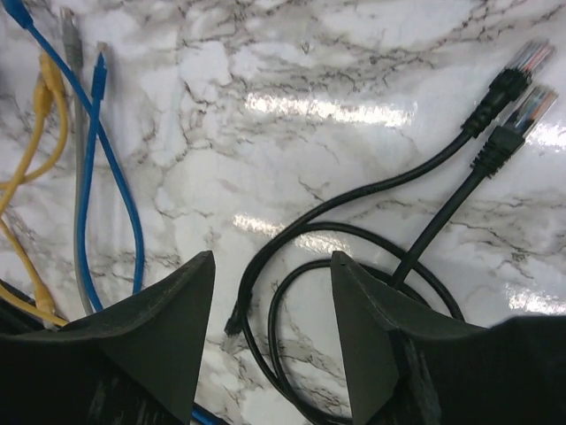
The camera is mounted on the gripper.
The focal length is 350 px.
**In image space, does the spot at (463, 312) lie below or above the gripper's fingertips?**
Below

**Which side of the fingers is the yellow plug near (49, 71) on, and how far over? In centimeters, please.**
19.2 centimeters left

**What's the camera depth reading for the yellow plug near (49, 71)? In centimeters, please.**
Around 29.0 centimeters

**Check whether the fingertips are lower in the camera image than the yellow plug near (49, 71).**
Yes

